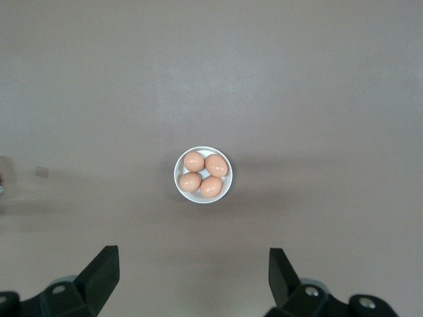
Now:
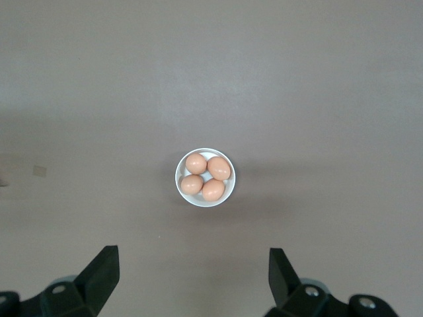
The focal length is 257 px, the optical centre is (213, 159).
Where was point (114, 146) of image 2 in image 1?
[114, 146]
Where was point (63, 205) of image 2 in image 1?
[65, 204]
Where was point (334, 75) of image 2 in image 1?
[327, 72]
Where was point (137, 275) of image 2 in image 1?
[139, 271]
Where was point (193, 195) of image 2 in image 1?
[192, 192]
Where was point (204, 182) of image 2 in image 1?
[202, 179]
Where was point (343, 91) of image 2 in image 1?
[336, 87]
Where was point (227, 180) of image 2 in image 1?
[225, 177]
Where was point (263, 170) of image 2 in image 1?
[259, 166]
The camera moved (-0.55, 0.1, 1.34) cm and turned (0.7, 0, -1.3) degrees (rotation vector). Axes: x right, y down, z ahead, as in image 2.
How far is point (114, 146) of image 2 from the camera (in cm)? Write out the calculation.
In image 1: (114, 146)
Lens distortion: small
Corrected for the turn = (114, 146) rotated by (-0.7, 0, 1.3) degrees = (114, 147)
Parallax in y = 147 - 146 = 1 px, too small to triangulate
Depth by eye: about 55.1 cm
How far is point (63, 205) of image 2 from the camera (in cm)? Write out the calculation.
In image 1: (65, 204)
Lens distortion: small
Corrected for the turn = (65, 204) rotated by (-0.7, 0, 1.3) degrees = (64, 204)
Parallax in x = 64 - 63 = 1 px, too small to triangulate
Depth by eye: about 57.2 cm
